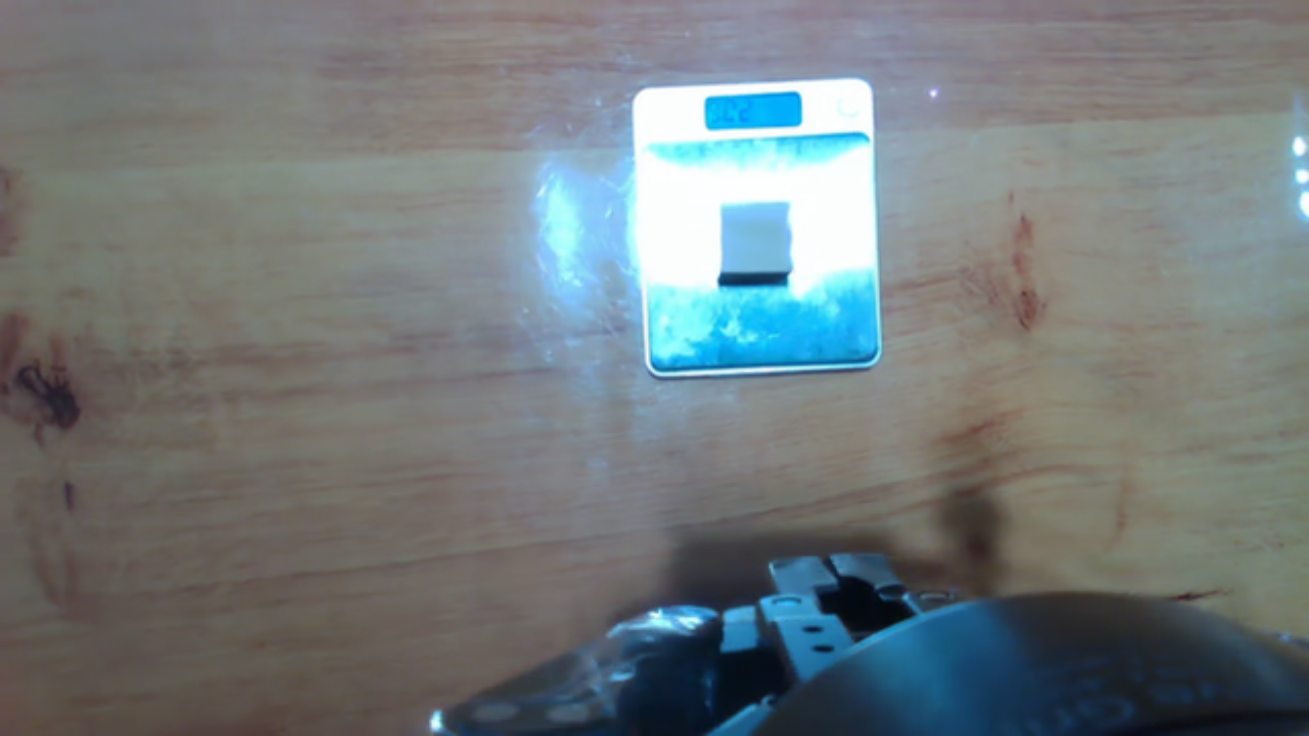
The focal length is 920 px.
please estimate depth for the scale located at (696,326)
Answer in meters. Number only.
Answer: 0.409
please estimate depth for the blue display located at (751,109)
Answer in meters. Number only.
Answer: 0.411
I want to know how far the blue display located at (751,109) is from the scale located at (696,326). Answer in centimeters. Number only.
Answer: 9.9
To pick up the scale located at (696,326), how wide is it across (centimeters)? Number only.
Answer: 10.8
